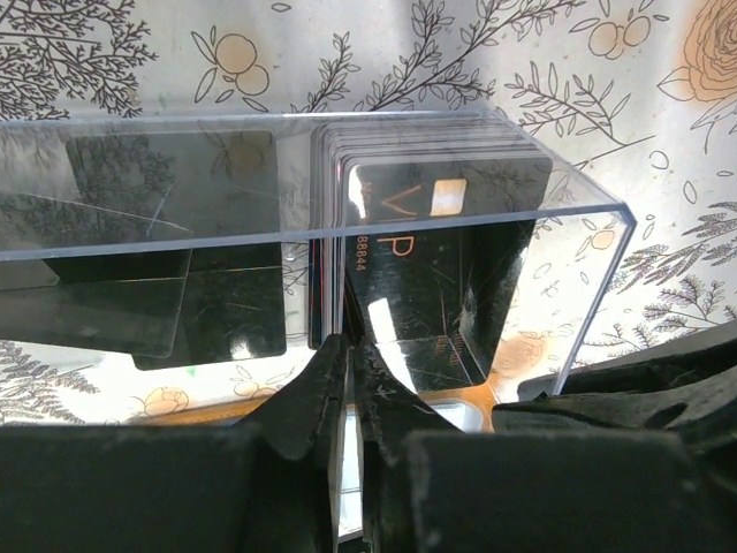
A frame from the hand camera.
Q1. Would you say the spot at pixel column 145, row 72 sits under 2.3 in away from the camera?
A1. No.

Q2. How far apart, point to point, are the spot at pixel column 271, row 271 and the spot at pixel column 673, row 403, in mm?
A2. About 117 mm apart.

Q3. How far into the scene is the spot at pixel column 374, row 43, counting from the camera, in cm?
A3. Close to 13.2 cm.

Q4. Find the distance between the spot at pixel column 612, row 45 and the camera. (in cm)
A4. 14.7 cm or so.

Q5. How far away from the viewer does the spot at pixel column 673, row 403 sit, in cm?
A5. That's 8.8 cm.

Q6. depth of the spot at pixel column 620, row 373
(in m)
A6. It's about 0.123 m away.

